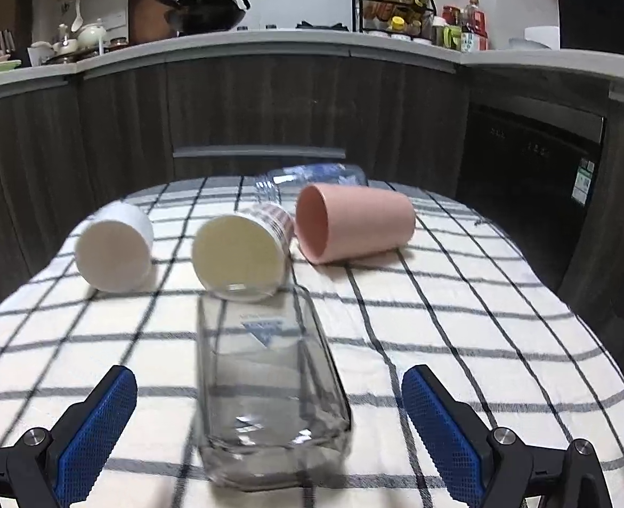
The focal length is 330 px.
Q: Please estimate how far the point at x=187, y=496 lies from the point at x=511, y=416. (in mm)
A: 197
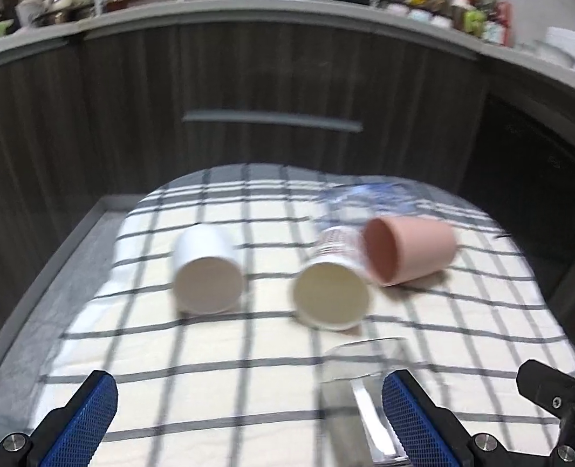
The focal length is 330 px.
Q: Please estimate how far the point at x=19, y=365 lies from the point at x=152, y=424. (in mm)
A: 835
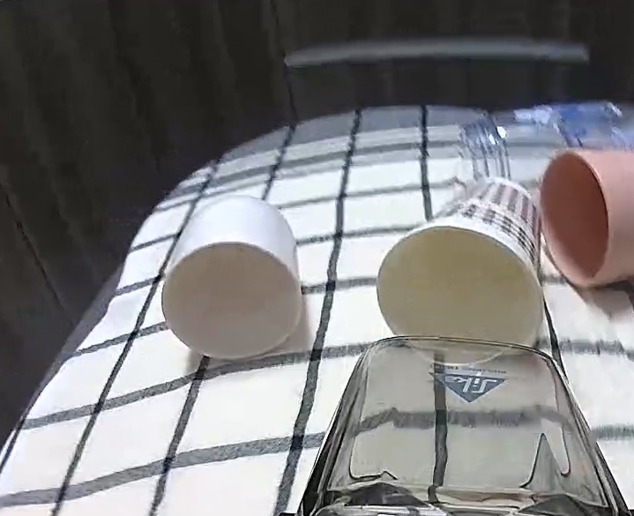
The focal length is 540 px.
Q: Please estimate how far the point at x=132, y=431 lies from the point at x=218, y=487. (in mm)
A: 64
